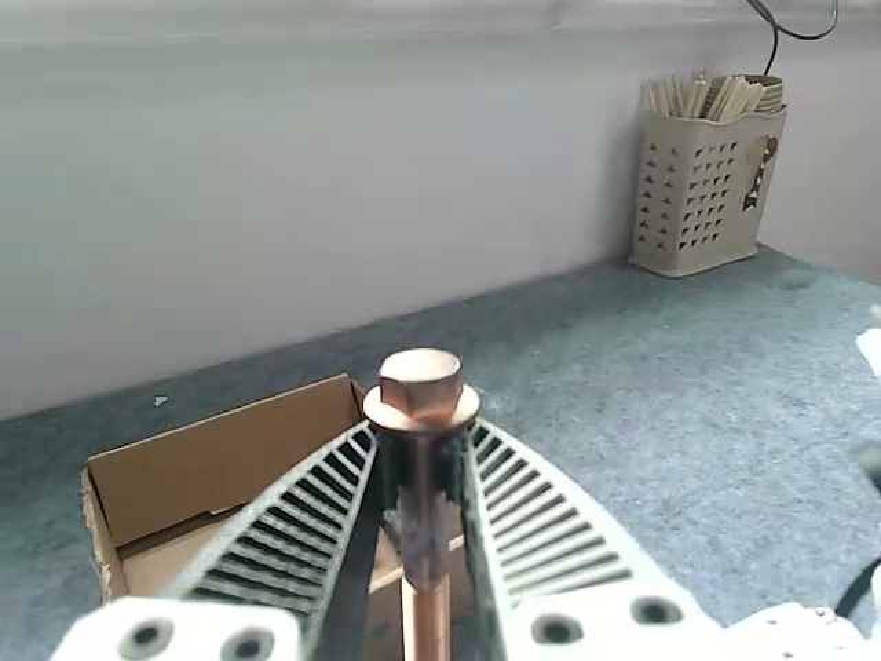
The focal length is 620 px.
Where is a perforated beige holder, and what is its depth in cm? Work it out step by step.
Location: (705, 171)
Endpoints: (699, 271), (714, 123)
Span in the image = √((714 − 699)² + (271 − 123)²) = 149 px
Physical span ≈ 15.0 cm
Distance from the camera = focal length × physical span / span in the image = 620 × 15.0 / 149 = 62.4 cm
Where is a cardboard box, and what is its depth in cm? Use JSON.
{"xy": [160, 495], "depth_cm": 33.1}
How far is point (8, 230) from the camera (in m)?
0.395
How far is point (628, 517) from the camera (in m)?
0.352
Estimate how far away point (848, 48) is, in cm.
68.6
